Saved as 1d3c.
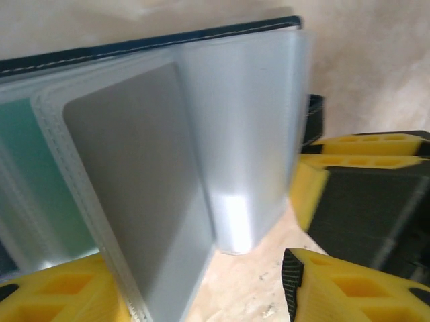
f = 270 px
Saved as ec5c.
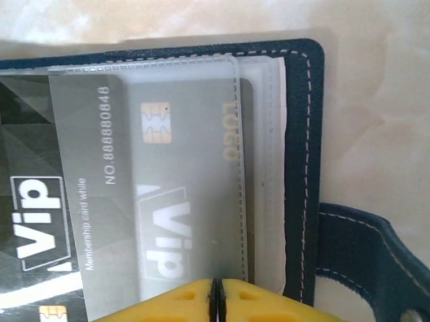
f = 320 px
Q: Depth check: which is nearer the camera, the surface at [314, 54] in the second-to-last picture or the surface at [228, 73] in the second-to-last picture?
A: the surface at [228, 73] in the second-to-last picture
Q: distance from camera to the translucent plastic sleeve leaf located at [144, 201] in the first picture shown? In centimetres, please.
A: 8.1 cm
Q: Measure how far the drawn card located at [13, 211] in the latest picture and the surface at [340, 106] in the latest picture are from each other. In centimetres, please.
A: 9.8 cm
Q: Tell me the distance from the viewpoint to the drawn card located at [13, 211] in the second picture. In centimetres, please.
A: 9.5 cm
